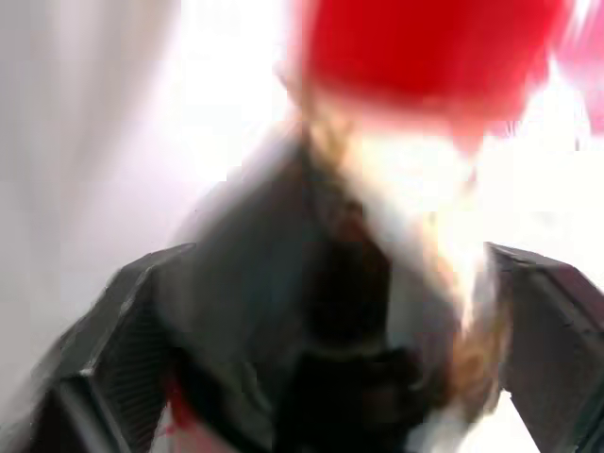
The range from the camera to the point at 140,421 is 0.07 metres.
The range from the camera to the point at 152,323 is 0.07 metres.
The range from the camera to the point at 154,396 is 0.07 metres.
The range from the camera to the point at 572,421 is 0.06 metres.
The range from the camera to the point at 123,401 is 0.06 metres.
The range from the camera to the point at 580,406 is 0.06 metres.
